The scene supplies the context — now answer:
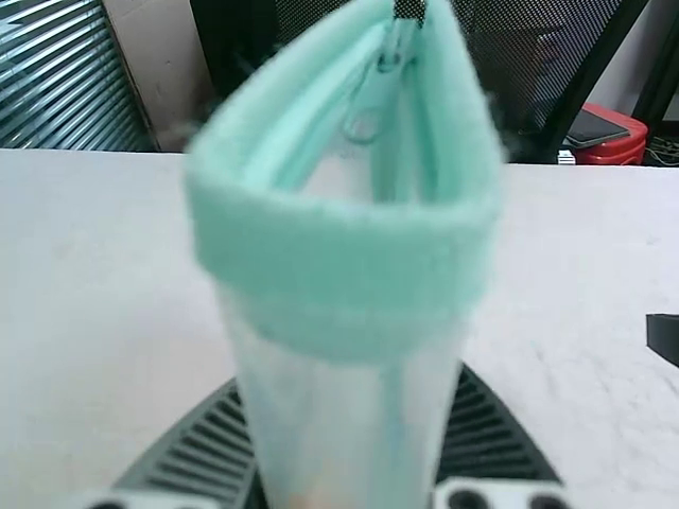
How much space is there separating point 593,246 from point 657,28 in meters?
1.47

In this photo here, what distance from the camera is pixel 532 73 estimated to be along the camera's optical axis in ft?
1.98

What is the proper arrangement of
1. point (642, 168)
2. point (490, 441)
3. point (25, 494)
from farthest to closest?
point (642, 168) → point (25, 494) → point (490, 441)

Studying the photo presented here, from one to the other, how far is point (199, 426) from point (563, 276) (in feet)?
1.03

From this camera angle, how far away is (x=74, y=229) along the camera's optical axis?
0.40 m

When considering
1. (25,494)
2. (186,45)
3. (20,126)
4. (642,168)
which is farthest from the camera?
(186,45)

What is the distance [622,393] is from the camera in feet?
0.91

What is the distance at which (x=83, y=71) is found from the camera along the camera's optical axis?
2.974ft

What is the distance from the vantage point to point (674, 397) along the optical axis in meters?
0.28

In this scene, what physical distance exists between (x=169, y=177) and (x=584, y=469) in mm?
404

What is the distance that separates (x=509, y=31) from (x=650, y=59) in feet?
4.28

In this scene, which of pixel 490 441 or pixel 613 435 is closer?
pixel 490 441

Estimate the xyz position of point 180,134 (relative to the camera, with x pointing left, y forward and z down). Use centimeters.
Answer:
(39.0, 117.7, -30.0)

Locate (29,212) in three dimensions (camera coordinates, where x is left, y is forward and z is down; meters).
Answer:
(0.268, 0.414, -0.038)

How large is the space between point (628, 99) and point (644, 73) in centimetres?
9.2

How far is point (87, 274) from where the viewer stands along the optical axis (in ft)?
1.16

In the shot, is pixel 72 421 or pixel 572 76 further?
pixel 572 76

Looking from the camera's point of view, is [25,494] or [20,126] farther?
[20,126]

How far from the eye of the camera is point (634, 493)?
0.758ft

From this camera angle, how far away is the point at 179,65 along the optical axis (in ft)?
3.84

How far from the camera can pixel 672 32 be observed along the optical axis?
1.44 m

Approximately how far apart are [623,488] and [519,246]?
192 millimetres

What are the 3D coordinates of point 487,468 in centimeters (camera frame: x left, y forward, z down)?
(-3.3, 10.6, 4.7)
